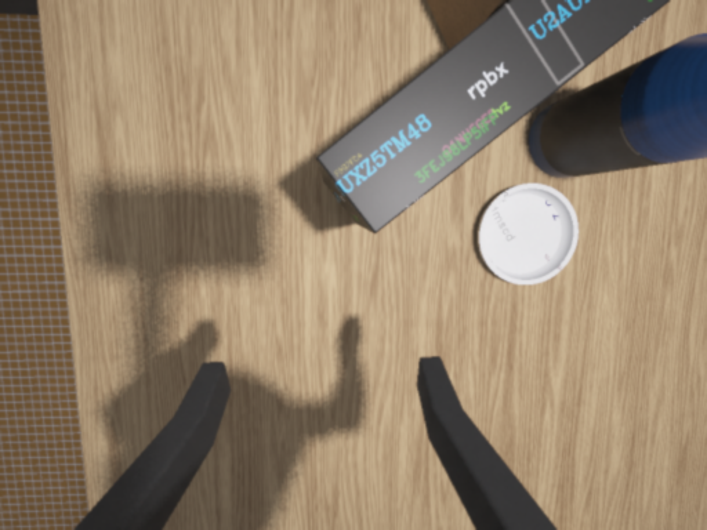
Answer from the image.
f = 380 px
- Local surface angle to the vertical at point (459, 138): 90°
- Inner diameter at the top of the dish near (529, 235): 6.3 centimeters
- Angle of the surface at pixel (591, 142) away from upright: 0°
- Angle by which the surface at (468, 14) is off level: 90°
